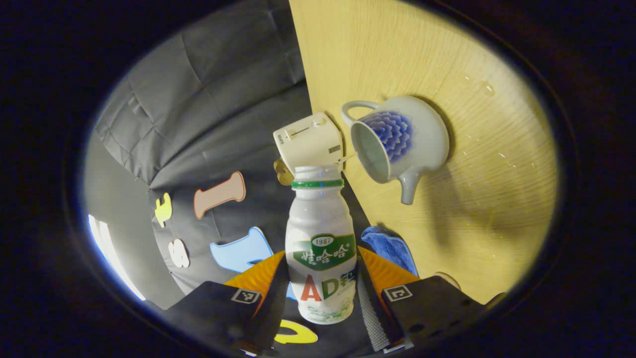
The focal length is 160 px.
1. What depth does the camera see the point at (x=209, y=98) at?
49.8 centimetres
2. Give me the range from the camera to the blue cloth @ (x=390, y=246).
33.2 centimetres
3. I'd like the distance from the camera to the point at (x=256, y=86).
51.0 centimetres
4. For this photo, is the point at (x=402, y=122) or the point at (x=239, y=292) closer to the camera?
the point at (x=239, y=292)
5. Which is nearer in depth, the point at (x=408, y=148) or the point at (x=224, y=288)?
the point at (x=224, y=288)
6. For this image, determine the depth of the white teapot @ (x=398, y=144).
9.4 centimetres
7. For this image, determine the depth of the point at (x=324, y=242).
10.1 centimetres
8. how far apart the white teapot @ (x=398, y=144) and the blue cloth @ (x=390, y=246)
34.0 centimetres
